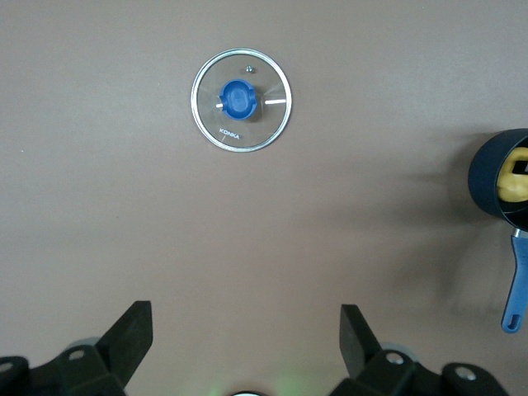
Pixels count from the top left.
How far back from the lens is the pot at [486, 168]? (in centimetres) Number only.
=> 51.5
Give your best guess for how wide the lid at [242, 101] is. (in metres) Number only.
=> 0.170
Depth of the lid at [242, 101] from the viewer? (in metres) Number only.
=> 0.505
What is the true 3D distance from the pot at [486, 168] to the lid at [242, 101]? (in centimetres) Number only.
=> 40.8
